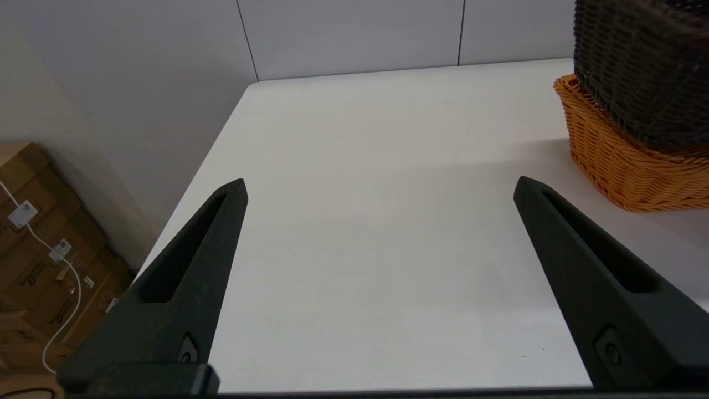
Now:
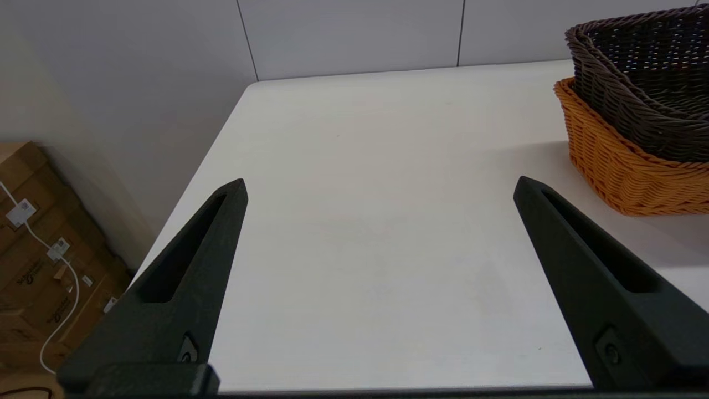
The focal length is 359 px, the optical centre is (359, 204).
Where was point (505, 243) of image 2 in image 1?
[506, 241]
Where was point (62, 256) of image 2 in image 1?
[64, 257]
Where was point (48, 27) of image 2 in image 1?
[49, 29]
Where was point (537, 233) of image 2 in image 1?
on the gripper
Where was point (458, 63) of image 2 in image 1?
[459, 62]
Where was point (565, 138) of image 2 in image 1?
[566, 136]
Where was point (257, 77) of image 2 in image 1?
[257, 77]
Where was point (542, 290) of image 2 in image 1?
[544, 288]
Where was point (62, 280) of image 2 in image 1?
[64, 281]
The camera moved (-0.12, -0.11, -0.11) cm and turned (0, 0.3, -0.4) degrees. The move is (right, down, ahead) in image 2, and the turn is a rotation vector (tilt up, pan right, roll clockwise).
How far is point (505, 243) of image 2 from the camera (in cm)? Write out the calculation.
Match in image 1: (506, 241)
Lens distortion: small
Corrected for the turn = (506, 241) rotated by (0, -0.3, 0.4) degrees = (504, 242)
Parallax in x = 504 - 505 = -1 px, too small to triangulate
Depth: about 36.1 cm
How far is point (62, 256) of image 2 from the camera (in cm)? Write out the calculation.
Match in image 1: (64, 257)
Lens distortion: small
Corrected for the turn = (64, 257) rotated by (0, -0.3, 0.4) degrees = (60, 255)
Parallax in x = 60 - 62 = -2 px, too small to triangulate
Depth: about 65.8 cm
